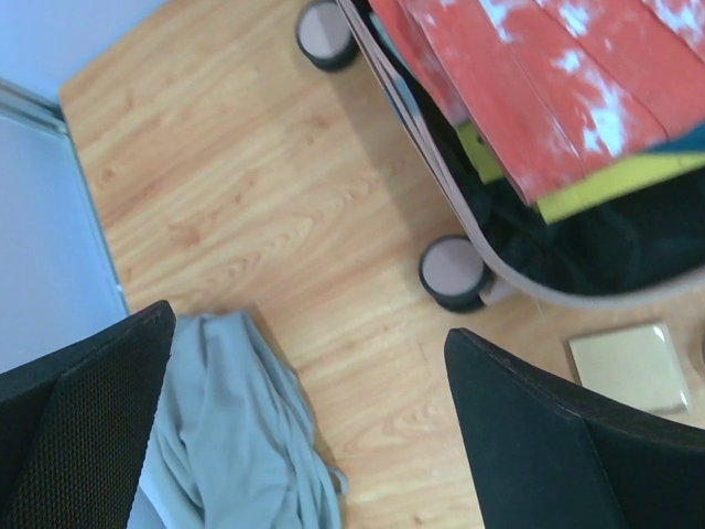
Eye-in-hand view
1. How far must the end effector move forward until its tips are level with the red cloth at (587, 77), in millimetres?
201 mm
2. How far must the arm move sideways so the gripper is aligned with the red cloth at (587, 77), in millimetres?
right: 170 mm
3. Please say distance from gripper finger tip until the grey cloth at (234, 473). Answer in millimetres.
312 mm
